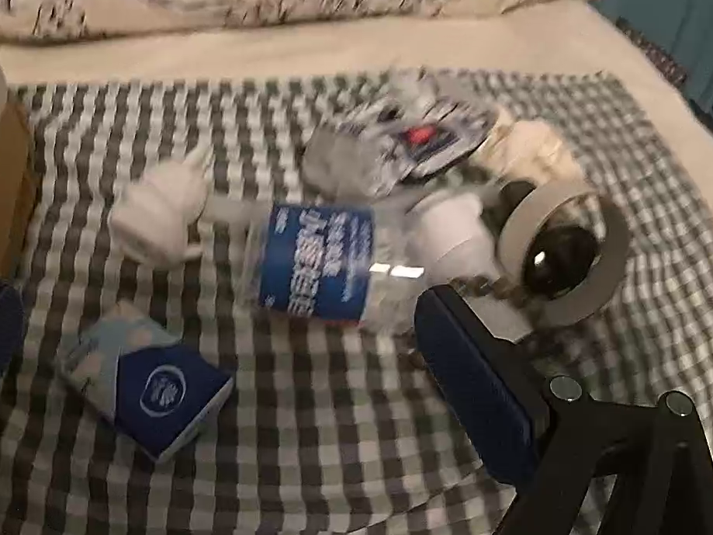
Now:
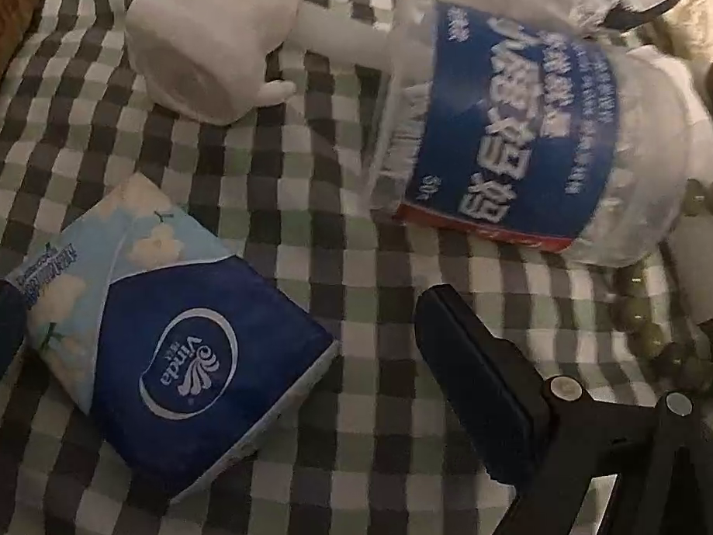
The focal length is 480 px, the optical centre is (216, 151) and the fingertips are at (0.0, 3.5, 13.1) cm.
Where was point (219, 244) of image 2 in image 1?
[169, 335]
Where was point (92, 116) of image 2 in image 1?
[88, 264]
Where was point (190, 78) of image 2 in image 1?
[145, 245]
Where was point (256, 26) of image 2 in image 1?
[182, 214]
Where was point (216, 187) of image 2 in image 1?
[164, 305]
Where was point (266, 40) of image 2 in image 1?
[188, 220]
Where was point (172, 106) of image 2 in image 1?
[135, 258]
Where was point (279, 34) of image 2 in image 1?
[196, 214]
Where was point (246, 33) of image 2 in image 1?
[176, 218]
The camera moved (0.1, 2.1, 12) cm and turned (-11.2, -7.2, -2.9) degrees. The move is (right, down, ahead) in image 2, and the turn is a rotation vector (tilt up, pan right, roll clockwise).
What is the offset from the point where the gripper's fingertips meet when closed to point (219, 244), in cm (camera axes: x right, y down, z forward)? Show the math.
Same point in image 1: (169, 335)
Lens distortion: too large to triangulate
Estimated depth ≈ 11.5 cm
Right of the camera = (x − centre x) × depth / focal length = (219 − 216) × 11.5 / 480 = 0.1 cm
Down from the camera = (y − centre y) × depth / focal length = (244 − 151) × 11.5 / 480 = 2.2 cm
From the fingertips = (right, down, depth) − fingertips = (0.1, 2.2, 11.5) − (0.0, 3.5, 13.1) = (0.1, -1.3, -1.6) cm
Would closing now pinch that exact spot? maybe
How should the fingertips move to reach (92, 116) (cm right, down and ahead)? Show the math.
Same point in image 1: (88, 264)
Lens distortion: too large to triangulate
Estimated depth ≈ 16.4 cm
Right of the camera = (x − centre x) × depth / focal length = (92 − 216) × 16.4 / 480 = -4.2 cm
Down from the camera = (y − centre y) × depth / focal length = (116 − 151) × 16.4 / 480 = -1.2 cm
From the fingertips = (right, down, depth) − fingertips = (-4.2, -1.2, 16.4) − (0.0, 3.5, 13.1) = (-4.2, -4.7, 3.3) cm
Would closing now pinch that exact spot? no
